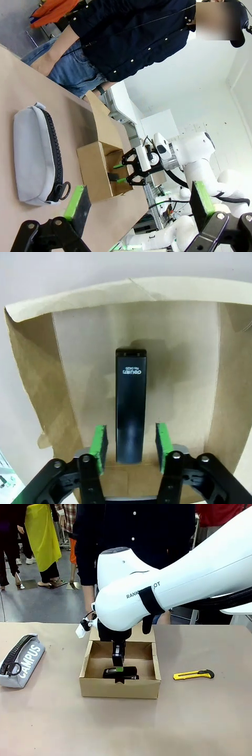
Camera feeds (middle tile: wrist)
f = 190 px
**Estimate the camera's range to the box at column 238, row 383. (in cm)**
Approx. 16.6 centimetres

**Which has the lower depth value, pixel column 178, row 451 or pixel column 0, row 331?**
Pixel column 178, row 451

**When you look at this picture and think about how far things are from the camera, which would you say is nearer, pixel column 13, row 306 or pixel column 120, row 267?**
Pixel column 13, row 306

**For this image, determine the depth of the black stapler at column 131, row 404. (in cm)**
Approx. 17.7 centimetres

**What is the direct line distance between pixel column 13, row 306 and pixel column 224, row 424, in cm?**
Approx. 23.7 centimetres

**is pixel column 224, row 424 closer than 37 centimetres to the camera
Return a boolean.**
True

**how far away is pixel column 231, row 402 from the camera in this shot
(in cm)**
Approx. 18.3 centimetres

